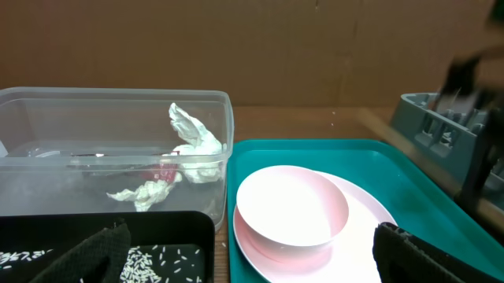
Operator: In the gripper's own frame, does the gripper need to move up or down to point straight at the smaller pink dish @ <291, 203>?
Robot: down
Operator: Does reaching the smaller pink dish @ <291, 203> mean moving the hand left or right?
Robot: right
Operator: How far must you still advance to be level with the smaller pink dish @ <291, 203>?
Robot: 181 mm
